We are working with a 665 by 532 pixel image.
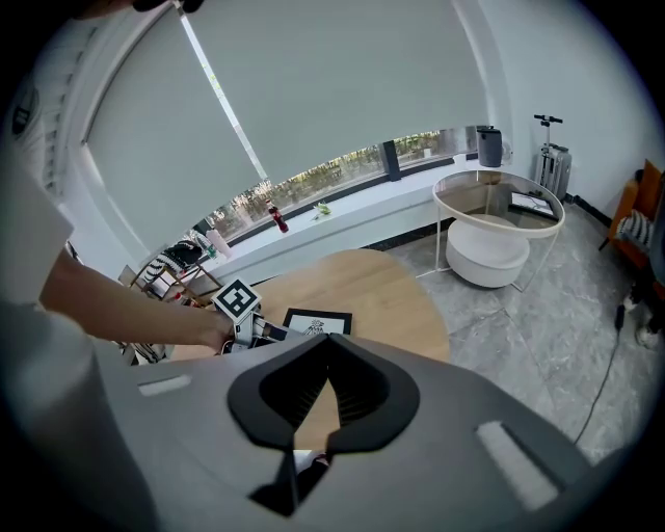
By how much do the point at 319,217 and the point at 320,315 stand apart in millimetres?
803

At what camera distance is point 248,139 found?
77.0cm

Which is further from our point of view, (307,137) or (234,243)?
(234,243)

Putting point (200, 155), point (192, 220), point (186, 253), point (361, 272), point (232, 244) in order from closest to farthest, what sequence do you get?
point (361, 272) → point (200, 155) → point (186, 253) → point (192, 220) → point (232, 244)

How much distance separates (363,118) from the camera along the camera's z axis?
0.74m

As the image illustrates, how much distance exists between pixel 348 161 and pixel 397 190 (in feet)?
1.47

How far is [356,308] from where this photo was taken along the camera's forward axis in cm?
34.7

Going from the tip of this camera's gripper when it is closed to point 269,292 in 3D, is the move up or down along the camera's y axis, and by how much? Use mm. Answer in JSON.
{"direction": "down", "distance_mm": 57}

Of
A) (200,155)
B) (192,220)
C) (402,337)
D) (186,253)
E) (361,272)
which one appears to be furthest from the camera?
(192,220)

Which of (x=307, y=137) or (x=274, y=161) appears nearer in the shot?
(x=307, y=137)

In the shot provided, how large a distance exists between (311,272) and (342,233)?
0.57 m

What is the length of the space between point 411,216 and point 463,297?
0.58 m

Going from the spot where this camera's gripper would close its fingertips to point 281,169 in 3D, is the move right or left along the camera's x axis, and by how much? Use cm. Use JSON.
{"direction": "left", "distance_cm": 32.7}

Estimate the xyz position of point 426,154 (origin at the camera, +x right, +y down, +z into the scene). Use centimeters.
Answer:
(79.0, -89.4, 105.6)

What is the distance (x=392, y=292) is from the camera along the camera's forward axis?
1.122 ft

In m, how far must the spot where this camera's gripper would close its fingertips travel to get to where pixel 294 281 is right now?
0.42

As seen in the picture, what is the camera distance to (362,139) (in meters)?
0.82

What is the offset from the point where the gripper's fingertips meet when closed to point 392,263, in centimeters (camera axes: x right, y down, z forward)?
(16.7, -4.6, 30.0)

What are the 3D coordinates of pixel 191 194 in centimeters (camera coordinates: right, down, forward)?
(-109.7, -51.3, 92.8)

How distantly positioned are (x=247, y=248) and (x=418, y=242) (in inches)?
50.63

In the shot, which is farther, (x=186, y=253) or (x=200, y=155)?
(x=186, y=253)

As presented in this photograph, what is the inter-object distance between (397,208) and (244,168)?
1.03 meters

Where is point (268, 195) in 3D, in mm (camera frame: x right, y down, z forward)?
(-530, -538, 1199)

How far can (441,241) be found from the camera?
0.99 m

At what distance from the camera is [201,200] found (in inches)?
38.02

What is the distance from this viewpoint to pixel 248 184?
0.95m

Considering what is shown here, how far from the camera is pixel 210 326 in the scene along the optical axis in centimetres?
21.8
